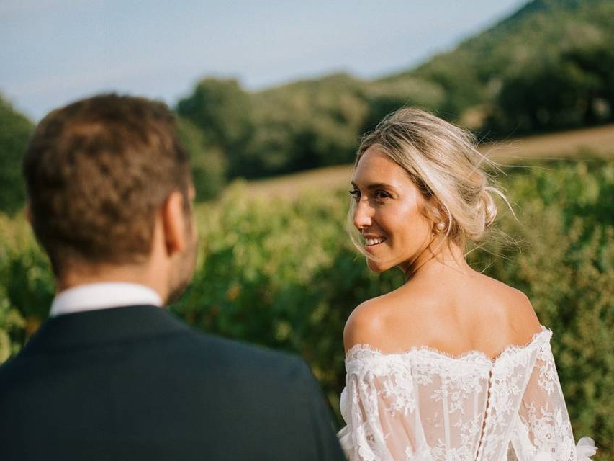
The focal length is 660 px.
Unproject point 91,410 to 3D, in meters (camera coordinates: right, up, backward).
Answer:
(-0.37, -0.31, -1.13)

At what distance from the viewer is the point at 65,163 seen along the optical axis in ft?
3.95

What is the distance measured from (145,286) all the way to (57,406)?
10.4 inches

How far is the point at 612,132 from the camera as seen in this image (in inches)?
986

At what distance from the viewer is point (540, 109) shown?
105 feet

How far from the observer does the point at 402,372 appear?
6.86 feet

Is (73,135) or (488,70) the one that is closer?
(73,135)

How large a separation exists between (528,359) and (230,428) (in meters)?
1.47

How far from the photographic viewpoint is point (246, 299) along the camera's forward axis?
621 centimetres

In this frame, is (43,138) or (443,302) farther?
(443,302)

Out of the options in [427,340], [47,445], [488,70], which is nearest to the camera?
[47,445]

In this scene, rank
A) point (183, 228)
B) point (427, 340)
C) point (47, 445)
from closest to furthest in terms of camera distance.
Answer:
point (47, 445) < point (183, 228) < point (427, 340)

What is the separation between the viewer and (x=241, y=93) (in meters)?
53.2

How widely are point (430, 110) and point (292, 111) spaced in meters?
42.1

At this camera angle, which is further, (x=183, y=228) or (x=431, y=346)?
(x=431, y=346)

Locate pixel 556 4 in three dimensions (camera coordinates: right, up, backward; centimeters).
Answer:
(1220, 1105, -3212)

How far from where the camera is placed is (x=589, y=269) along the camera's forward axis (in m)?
4.54

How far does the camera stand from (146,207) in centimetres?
124

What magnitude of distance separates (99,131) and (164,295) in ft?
1.12

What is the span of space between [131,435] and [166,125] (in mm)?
580

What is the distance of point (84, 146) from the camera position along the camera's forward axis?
1208 mm

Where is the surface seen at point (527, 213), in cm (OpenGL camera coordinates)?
(161, 12, -478)

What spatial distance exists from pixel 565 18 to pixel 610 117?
8.66 metres
